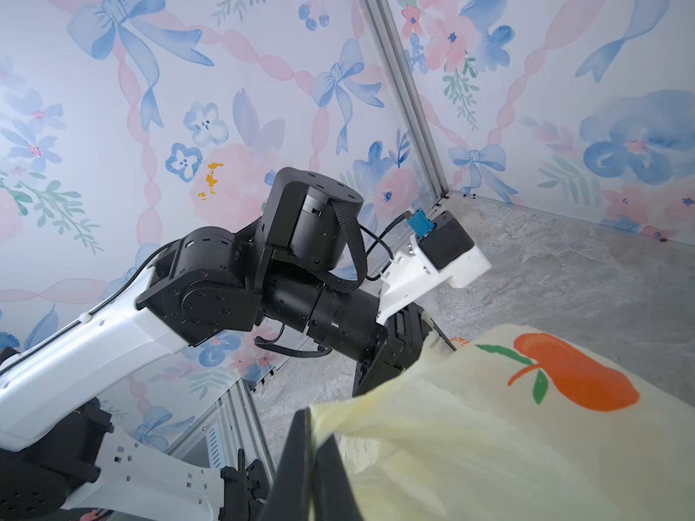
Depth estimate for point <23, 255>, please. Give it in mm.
412mm

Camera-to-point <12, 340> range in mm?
444mm

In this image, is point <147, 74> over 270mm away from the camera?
Yes

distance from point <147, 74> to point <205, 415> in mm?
697mm

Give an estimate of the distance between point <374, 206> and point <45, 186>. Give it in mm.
645mm

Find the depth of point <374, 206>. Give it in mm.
771mm

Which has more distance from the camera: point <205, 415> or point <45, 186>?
Point <205, 415>

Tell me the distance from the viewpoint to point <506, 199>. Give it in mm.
708mm

